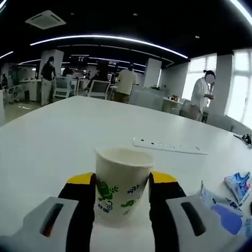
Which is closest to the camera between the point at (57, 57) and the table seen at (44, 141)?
The table seen at (44, 141).
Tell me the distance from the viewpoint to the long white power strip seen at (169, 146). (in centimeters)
34 cm.
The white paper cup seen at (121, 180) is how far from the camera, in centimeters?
9 cm.
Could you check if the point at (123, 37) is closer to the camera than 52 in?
No.
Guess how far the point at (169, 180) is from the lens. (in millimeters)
88 mm.
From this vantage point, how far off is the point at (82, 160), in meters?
0.21 m.
